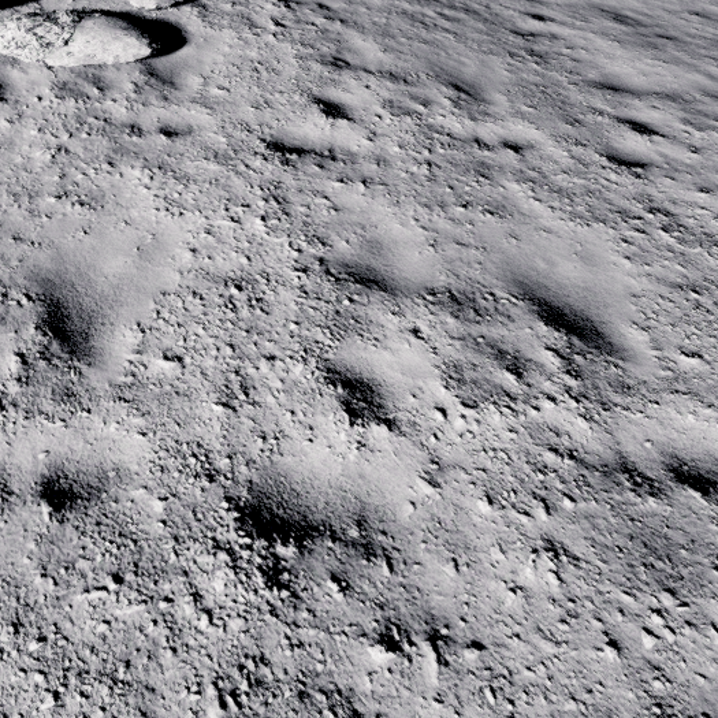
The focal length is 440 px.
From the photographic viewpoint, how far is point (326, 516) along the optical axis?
272 centimetres

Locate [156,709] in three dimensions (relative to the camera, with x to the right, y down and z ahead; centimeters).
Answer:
(-98, 168, 209)

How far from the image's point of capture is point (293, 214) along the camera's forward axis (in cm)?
430

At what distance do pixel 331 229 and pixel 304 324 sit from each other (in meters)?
1.21

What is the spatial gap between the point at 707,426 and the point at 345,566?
2802 mm

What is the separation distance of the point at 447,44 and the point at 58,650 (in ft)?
28.5

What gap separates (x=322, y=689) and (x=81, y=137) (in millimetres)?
5701

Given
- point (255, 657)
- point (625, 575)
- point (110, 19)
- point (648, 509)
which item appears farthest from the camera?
point (110, 19)

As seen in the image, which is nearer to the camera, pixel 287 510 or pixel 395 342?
pixel 287 510

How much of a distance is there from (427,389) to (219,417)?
153 centimetres

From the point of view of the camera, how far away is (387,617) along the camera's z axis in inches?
95.5

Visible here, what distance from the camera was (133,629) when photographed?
7.46ft

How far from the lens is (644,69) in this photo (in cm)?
726

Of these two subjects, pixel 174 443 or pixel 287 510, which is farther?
pixel 174 443

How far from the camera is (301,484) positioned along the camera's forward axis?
2832mm

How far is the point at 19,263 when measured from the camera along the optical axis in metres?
3.66

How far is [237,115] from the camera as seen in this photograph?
17.2ft

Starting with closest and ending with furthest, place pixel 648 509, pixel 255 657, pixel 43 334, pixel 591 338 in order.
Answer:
pixel 255 657 → pixel 648 509 → pixel 43 334 → pixel 591 338

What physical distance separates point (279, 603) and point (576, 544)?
179 centimetres

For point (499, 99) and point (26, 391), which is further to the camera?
point (499, 99)

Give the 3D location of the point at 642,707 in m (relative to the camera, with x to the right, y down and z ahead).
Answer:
(1.39, 1.72, 2.30)

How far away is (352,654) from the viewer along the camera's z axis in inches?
90.9

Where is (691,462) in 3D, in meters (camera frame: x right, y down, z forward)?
(2.26, 0.71, 3.17)
